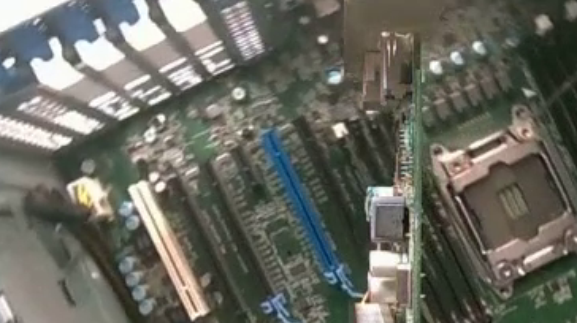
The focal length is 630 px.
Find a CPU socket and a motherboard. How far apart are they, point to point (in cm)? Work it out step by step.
CPU socket: at (506, 197), depth ≈ 37.8 cm
Motherboard: at (235, 197), depth ≈ 37.5 cm
Offset across the image ≈ 16.3 cm
Depth offset = 37.8 - 37.5 = 0.3 cm
Straight-line distance = √(offset across the image² + depth offset²) = √(16.3² + 0.3²) = 16.3 cm
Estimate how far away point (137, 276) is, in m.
0.366
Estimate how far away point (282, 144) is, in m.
0.375
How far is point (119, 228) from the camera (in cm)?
37.3
